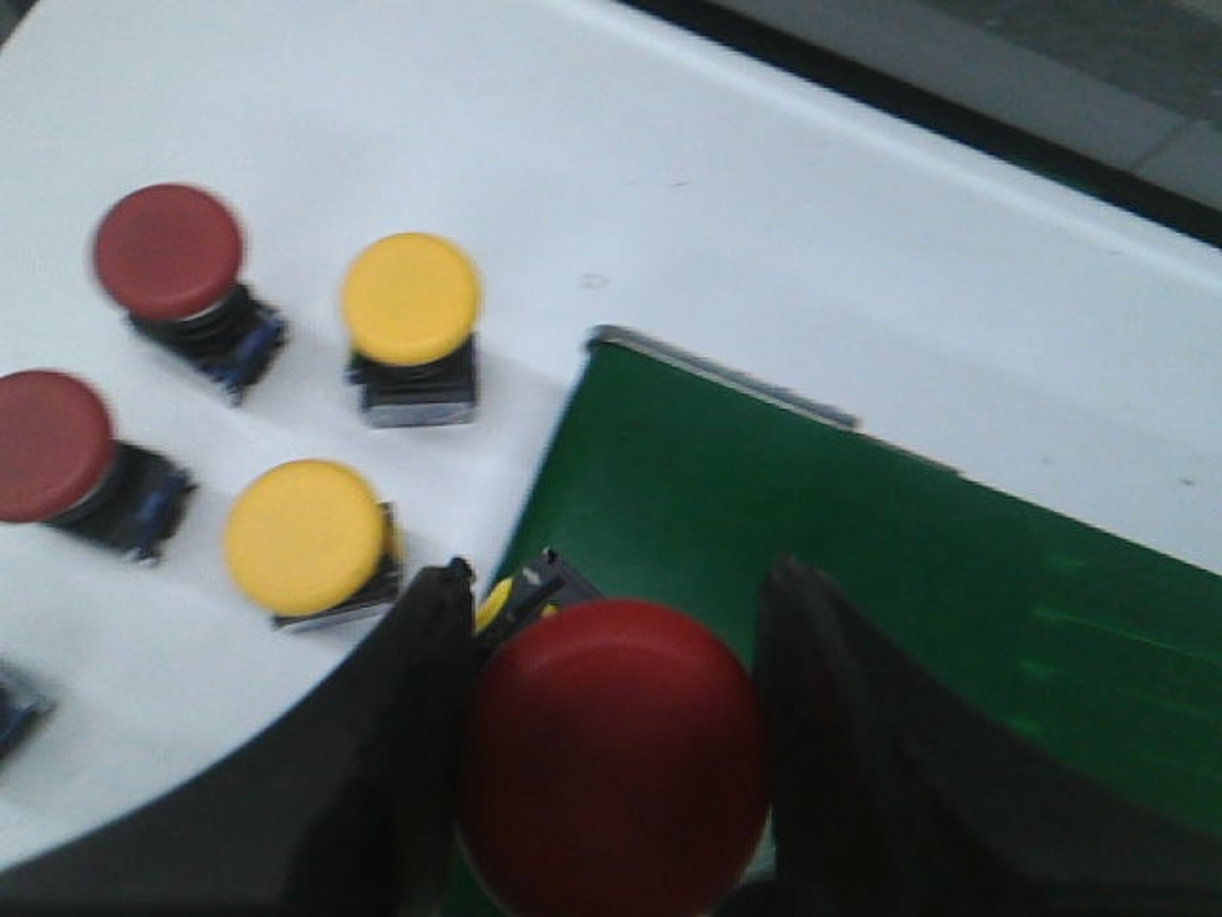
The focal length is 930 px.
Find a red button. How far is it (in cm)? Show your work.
Pixel: (167, 243)
Opposite edges: (168, 184), (168, 319)
Apparent size = 319 − 184 = 135 px
Real size ≈ 3.8 cm
Depth = focal length × real size / apparent size = 930 × 3.8 / 135 = 26.2 cm
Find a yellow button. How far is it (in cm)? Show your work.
Pixel: (409, 295)
Opposite edges: (342, 299), (480, 299)
Apparent size = 480 − 342 = 138 px
Real size ≈ 3.6 cm
Depth = focal length × real size / apparent size = 930 × 3.6 / 138 = 24.3 cm
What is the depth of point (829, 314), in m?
0.354
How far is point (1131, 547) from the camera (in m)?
0.266
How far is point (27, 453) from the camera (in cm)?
22.7
